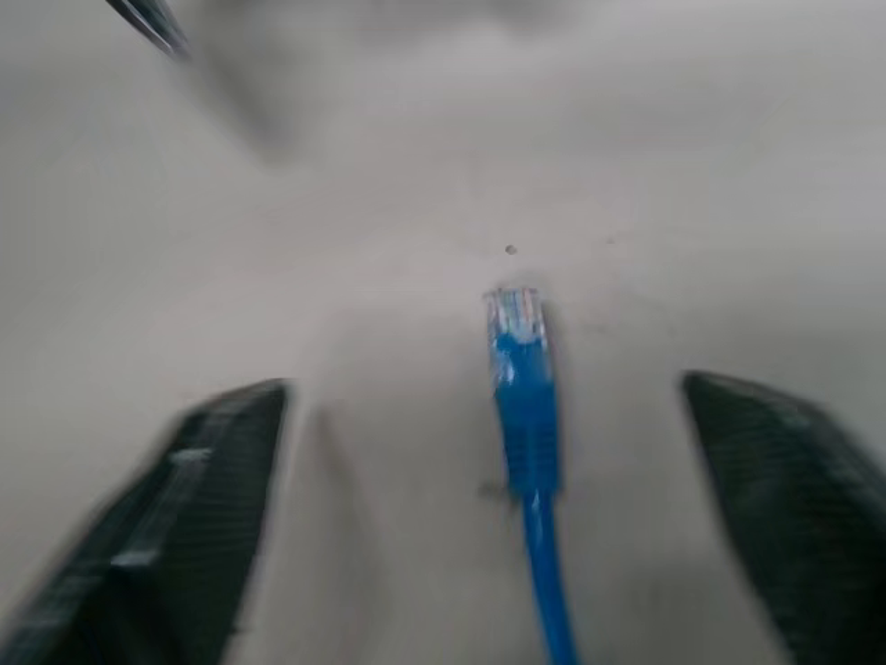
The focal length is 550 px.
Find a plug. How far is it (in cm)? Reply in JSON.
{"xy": [519, 315], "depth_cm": 11.4}
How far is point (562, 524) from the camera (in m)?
0.10
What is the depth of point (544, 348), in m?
0.11
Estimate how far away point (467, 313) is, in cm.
12.5
